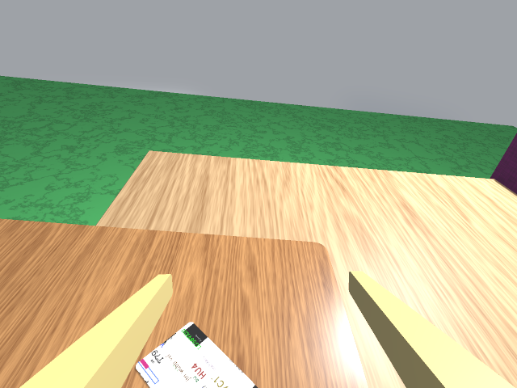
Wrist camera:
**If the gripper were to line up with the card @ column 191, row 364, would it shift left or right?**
Confirmed: left.

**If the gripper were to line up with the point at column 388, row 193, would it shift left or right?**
Confirmed: right.

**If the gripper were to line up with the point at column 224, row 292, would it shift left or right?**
Confirmed: left.

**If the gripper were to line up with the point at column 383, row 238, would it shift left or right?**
Confirmed: right.

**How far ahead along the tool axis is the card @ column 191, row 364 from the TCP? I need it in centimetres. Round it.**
Something like 6 cm.

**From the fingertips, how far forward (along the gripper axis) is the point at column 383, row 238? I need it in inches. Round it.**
About 9 in, forward only.

